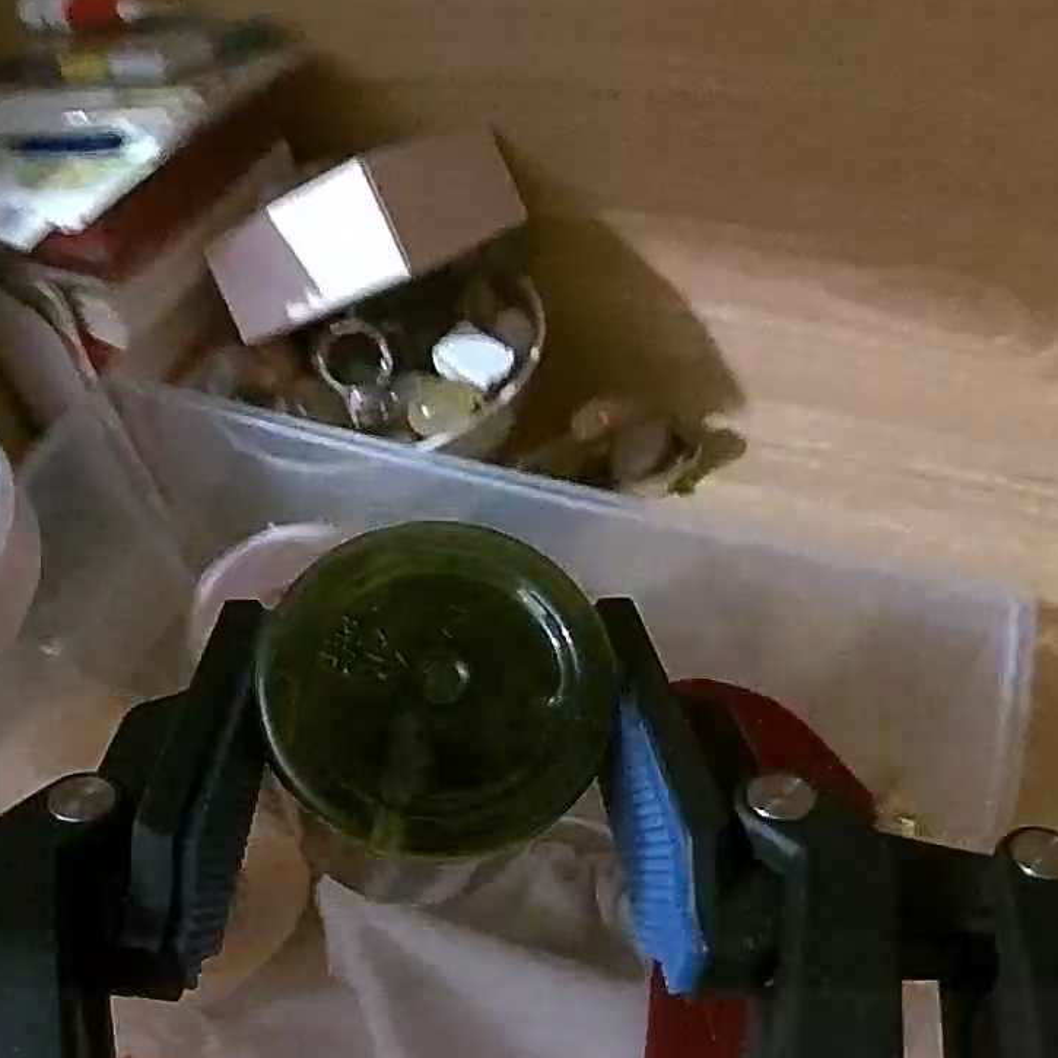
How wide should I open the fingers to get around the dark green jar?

3.9 centimeters

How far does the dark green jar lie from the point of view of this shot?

9.5 centimeters

